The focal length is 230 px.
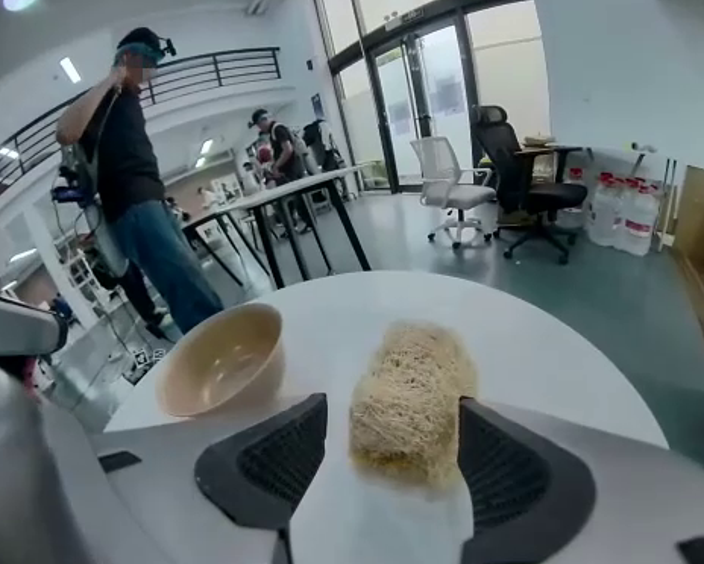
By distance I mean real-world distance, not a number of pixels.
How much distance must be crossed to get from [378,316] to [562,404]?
7.34 inches

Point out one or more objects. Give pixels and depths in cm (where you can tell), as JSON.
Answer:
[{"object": "bowl", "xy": [220, 358], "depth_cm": 20.9}, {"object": "scrubber", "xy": [411, 402]}]

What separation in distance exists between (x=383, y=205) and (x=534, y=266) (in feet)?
7.918

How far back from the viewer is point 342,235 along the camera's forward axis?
2.536m

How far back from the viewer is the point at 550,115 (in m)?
1.444

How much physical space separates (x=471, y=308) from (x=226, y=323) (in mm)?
245

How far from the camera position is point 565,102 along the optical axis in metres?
1.256

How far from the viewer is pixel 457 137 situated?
254.1 cm

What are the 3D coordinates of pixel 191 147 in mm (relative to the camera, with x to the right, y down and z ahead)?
(-3338, -2680, 3894)

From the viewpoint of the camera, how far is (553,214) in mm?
1183

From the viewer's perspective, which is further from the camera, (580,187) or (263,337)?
(580,187)

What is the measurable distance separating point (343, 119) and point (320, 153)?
837 mm

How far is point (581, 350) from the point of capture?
0.129 meters

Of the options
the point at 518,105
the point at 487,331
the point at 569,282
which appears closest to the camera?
the point at 487,331

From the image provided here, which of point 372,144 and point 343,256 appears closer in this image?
point 343,256

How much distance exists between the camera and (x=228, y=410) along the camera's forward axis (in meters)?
0.138

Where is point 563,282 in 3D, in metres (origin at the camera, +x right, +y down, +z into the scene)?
(1.236, 0.003, 1.003)

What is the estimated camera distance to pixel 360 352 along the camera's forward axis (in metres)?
0.210
